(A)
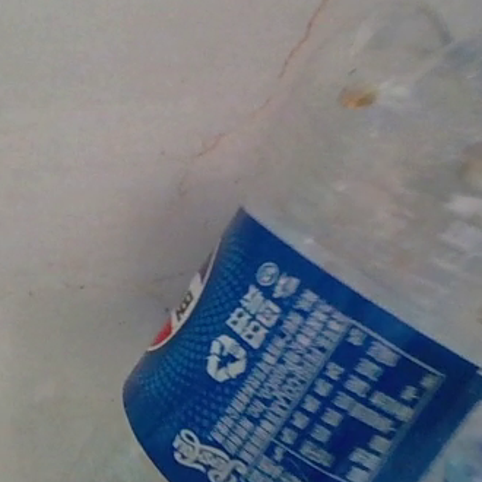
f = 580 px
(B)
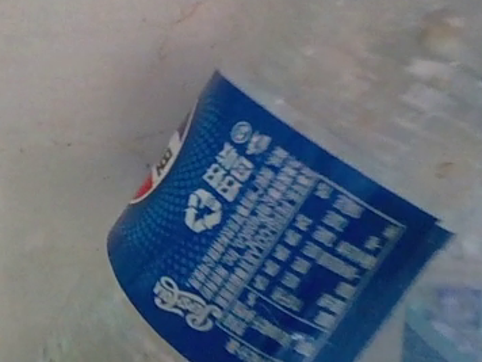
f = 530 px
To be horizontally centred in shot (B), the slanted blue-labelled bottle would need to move left.
